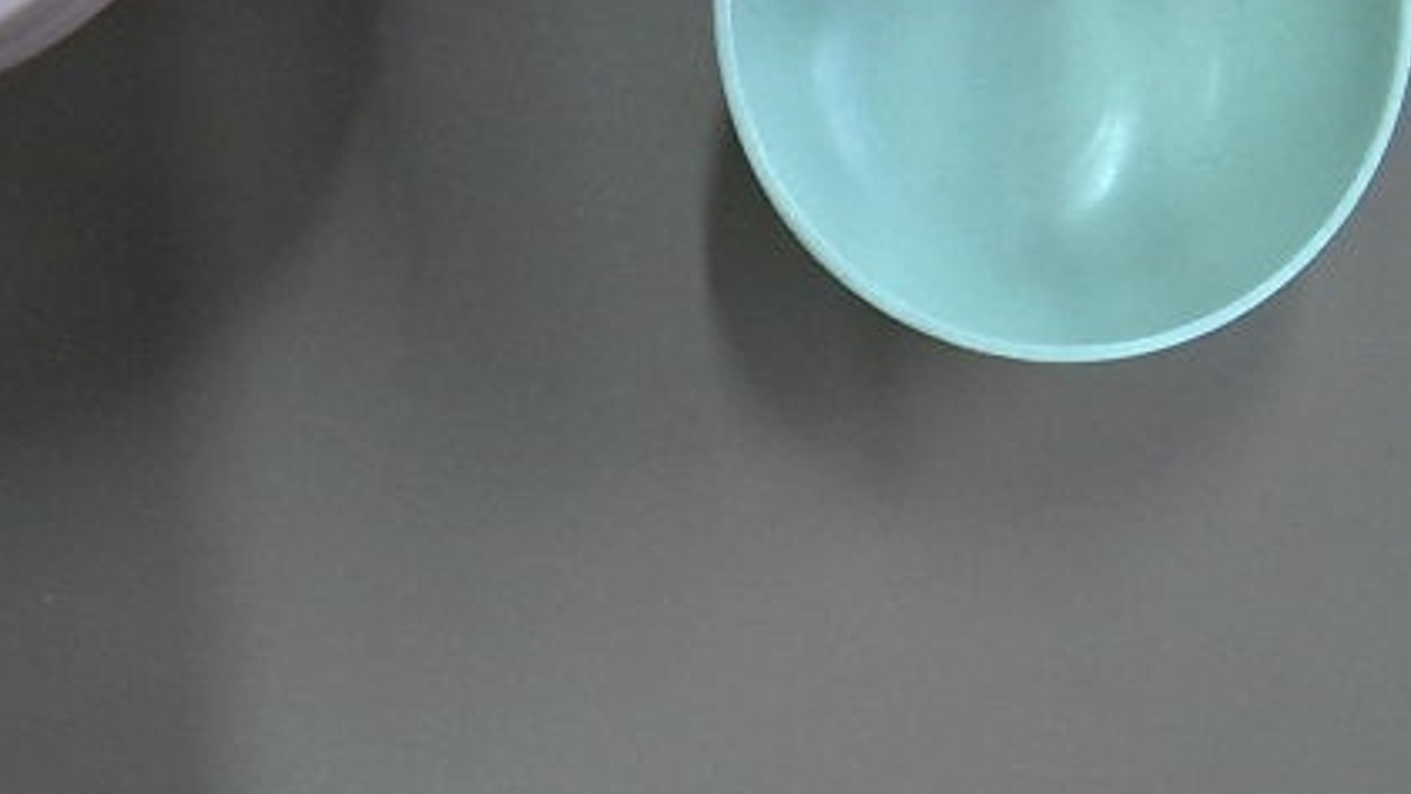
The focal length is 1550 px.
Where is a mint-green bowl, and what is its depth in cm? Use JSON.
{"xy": [1067, 55], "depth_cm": 34.4}
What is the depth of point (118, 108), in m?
0.334
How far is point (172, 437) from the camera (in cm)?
33.9
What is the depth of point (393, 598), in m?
0.344
